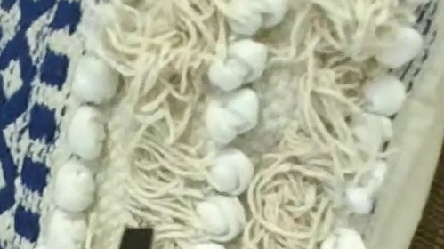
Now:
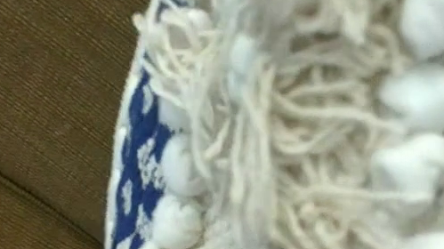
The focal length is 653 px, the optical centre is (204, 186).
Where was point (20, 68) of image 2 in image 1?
out of view
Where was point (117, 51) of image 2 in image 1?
out of view
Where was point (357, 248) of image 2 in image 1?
moved
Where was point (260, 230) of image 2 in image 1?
moved
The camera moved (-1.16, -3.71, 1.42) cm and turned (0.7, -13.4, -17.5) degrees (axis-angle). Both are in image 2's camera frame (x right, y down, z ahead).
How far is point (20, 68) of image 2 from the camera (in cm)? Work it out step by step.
In image 1: out of view, so can't triangulate
Depth: about 56.6 cm
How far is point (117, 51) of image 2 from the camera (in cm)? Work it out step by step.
In image 1: out of view, so can't triangulate
Depth: about 55.1 cm
